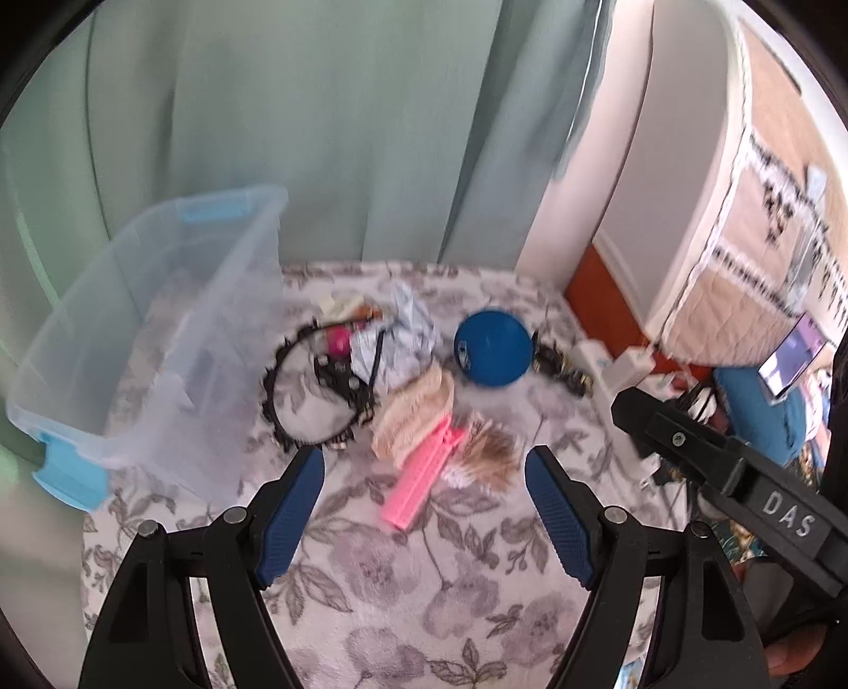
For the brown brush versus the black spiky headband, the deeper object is the black spiky headband.
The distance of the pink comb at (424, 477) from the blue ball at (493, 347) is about 135 millimetres.
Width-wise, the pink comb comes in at 32 millimetres.
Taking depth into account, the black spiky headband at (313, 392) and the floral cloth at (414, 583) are 209 millimetres apart.
